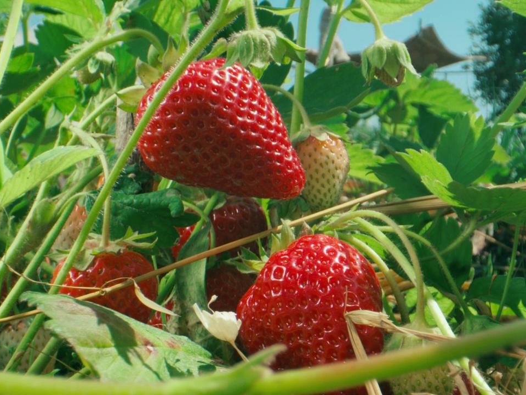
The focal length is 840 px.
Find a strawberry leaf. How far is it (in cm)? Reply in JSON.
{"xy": [121, 342], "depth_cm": 17.3}
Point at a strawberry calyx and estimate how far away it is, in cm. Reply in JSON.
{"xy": [107, 247], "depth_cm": 21.4}
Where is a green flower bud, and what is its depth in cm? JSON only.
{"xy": [261, 49], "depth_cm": 20.2}
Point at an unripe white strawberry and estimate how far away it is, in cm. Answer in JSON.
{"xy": [322, 169], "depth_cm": 24.7}
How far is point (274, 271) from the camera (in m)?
0.20
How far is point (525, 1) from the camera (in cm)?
22.0
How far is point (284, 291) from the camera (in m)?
0.20
